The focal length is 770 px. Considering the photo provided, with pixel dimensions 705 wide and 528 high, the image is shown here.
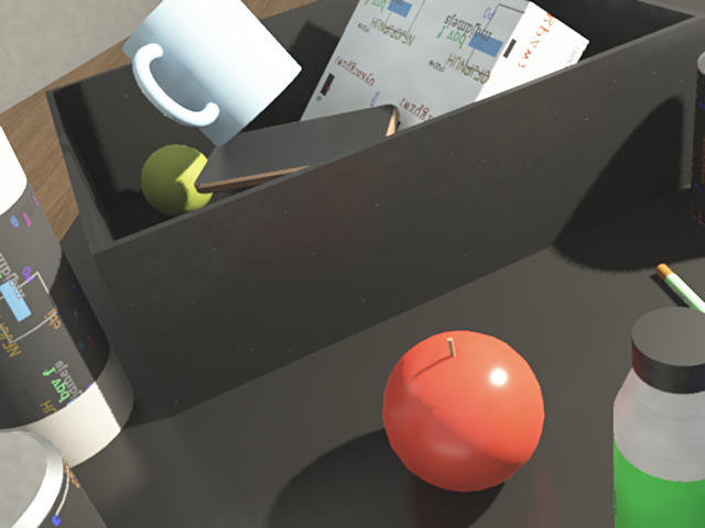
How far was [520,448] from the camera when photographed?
1.127 feet

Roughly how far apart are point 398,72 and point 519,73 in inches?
4.21

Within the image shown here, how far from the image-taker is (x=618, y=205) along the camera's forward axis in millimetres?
531

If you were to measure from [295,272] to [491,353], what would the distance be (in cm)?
14.1

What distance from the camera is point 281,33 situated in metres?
0.684

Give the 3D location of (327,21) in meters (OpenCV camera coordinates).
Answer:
(-0.022, -0.219, 0.696)

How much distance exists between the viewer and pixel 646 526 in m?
0.295

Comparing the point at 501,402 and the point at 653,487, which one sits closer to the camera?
the point at 653,487

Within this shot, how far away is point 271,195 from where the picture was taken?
1.376 ft

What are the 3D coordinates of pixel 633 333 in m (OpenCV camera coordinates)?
(0.097, 0.024, 0.265)

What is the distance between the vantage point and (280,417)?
44.3 cm

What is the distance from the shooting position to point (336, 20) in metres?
0.699

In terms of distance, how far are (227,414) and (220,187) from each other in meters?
0.163

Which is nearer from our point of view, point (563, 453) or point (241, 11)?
point (563, 453)

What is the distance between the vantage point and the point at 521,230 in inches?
19.91

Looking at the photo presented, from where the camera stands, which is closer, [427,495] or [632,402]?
[632,402]

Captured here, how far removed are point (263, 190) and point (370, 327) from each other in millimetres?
125
